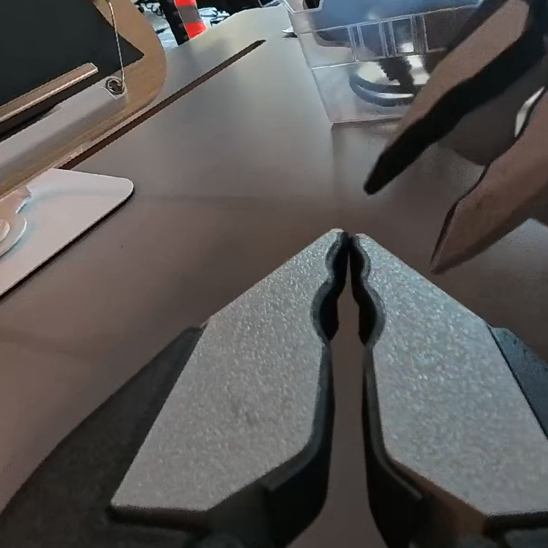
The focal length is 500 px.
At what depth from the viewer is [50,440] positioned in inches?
10.08

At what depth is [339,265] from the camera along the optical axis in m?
0.122

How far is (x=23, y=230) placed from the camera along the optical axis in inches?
16.80

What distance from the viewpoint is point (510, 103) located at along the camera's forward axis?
0.702ft

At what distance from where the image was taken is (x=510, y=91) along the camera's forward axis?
21.0 cm

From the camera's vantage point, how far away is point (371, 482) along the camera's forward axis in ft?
0.247

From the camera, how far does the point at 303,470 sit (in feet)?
0.228

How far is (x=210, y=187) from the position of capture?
40.7 centimetres
